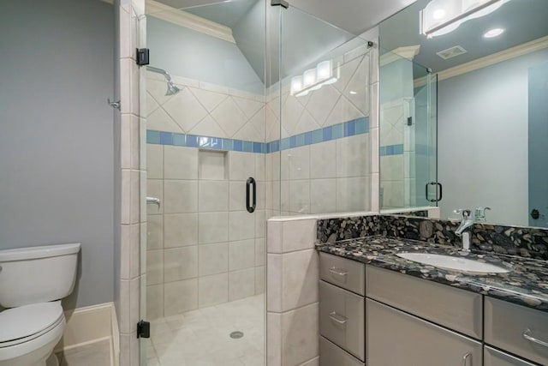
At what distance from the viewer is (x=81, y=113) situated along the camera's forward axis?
191 cm

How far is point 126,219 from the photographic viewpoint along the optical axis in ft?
4.54

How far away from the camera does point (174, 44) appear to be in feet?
6.59

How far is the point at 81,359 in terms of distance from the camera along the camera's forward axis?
1.70 meters

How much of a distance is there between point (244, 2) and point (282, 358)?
2.25m

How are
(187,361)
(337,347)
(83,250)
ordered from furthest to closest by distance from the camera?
(83,250) > (187,361) > (337,347)

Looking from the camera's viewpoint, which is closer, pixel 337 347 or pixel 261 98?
pixel 337 347

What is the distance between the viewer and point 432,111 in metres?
1.40

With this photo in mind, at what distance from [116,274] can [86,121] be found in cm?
119

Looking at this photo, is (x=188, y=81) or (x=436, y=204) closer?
(x=436, y=204)

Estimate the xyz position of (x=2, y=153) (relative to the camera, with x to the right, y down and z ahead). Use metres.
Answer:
(-1.86, -0.20, 1.69)

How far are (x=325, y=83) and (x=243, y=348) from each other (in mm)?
1939

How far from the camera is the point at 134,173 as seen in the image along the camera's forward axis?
1.41 meters

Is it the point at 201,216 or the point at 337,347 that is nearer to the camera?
the point at 337,347

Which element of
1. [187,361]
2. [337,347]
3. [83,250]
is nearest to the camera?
[337,347]

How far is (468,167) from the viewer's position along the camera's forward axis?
125 cm

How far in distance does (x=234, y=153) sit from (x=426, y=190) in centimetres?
154

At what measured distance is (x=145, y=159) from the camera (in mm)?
1526

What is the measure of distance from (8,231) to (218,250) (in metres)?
1.46

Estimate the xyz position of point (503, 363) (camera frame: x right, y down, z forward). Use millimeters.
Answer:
(637, 501, 685)

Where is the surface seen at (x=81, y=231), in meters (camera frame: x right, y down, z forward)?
(-1.48, 0.38, 1.90)

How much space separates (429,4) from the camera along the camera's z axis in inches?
54.9

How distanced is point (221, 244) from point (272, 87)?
142 centimetres
